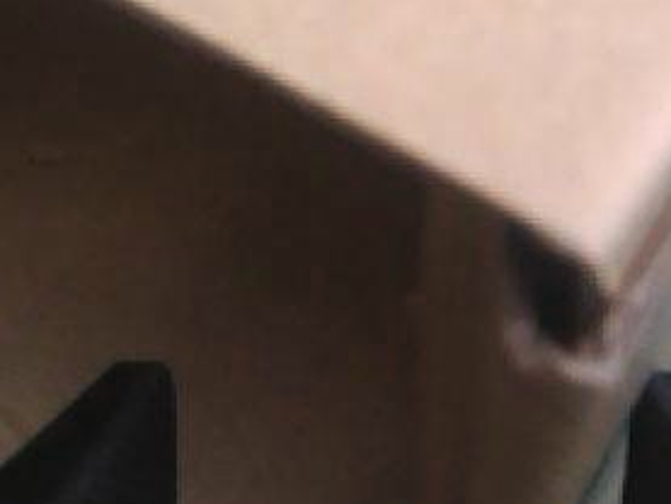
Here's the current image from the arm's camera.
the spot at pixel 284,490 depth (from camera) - 10.1 inches
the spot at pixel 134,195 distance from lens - 11.4 inches
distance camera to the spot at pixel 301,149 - 11.4 inches
